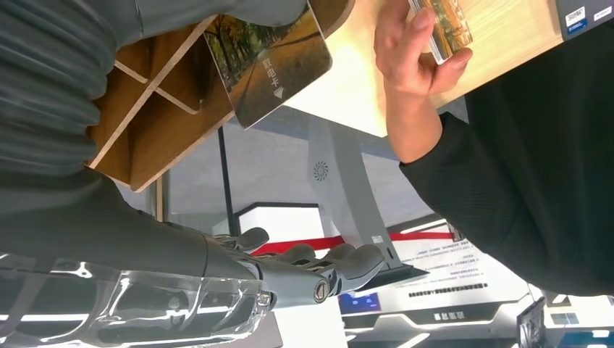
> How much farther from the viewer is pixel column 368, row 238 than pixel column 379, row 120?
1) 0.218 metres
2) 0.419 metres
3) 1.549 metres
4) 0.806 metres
4) 0.806 metres
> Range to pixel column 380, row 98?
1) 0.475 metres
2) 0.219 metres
1) 0.475 metres
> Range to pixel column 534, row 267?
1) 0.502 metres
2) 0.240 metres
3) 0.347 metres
1) 0.502 metres
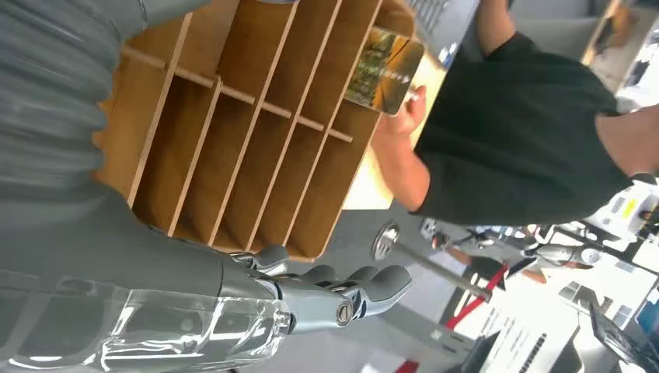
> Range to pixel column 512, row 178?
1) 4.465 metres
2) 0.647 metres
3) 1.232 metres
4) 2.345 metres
2) 0.647 metres
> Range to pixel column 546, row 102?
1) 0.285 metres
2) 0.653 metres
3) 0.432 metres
2) 0.653 metres
